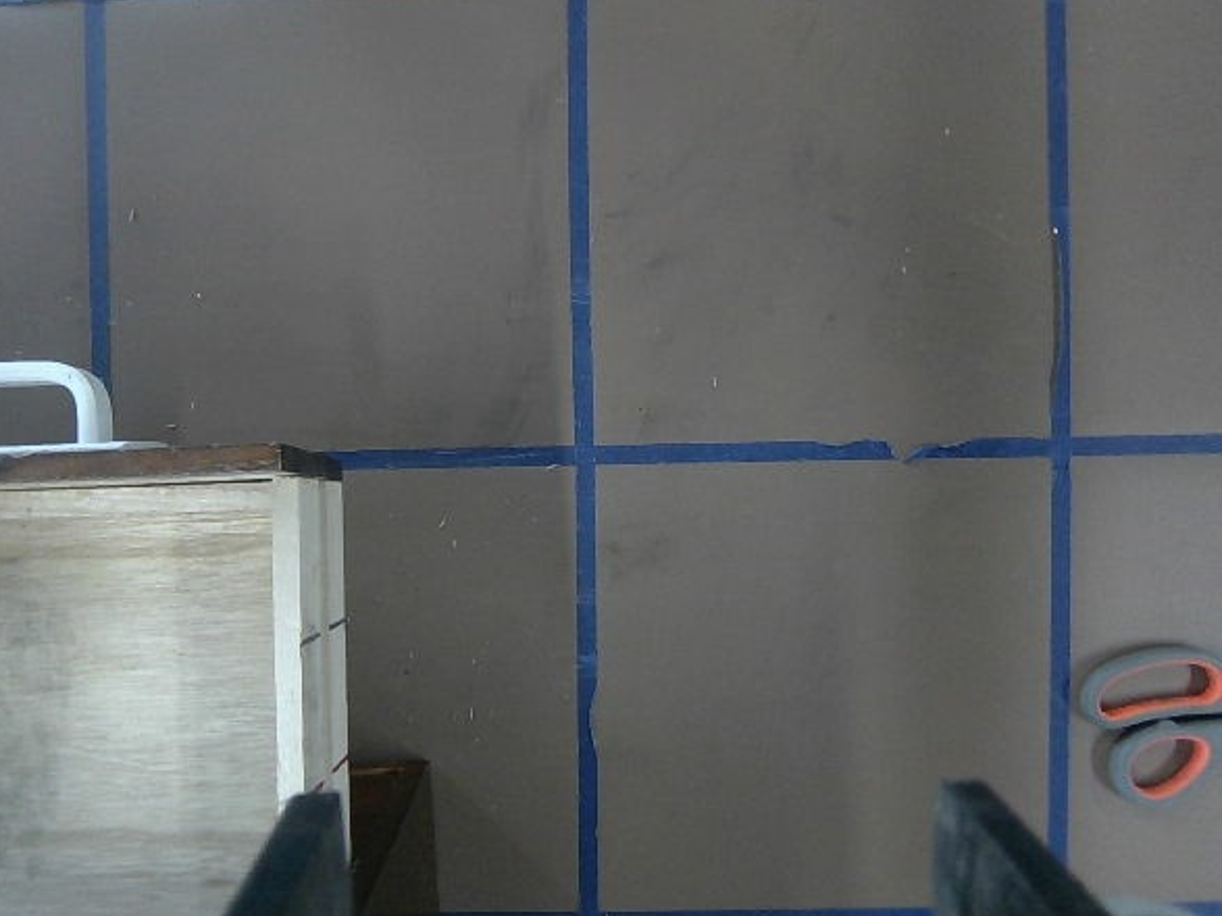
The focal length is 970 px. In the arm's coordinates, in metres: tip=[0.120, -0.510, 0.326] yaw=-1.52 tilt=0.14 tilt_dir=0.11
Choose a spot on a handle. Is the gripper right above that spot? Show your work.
Handle: at (1135, 665)
Where the gripper would land: (597, 596)
Gap right in the picture ≈ 0.269 m
Gap up in the picture ≈ -0.041 m
Picture right, in the arm's axes = (cos(yaw), sin(yaw)) = (cos(-1.52), sin(-1.52)) = (0.051, -0.999)
Picture up, in the arm's axes = (-sin(yaw), cos(yaw)) = (0.999, 0.051)
Move = gap right × picture right + gap up × picture up = 0.269 × (0.051, -0.999) + (-0.041) × (0.999, 0.051) = (-0.027, -0.271) m
New position = tip + move = (0.120, -0.510) + (-0.027, -0.271) = (0.093, -0.781) m
Distance to move = √((-0.027)² + (-0.271)²) = 0.272 m
Lined up (within 0.02 m)? 0.272 ≥ 0.02, so no
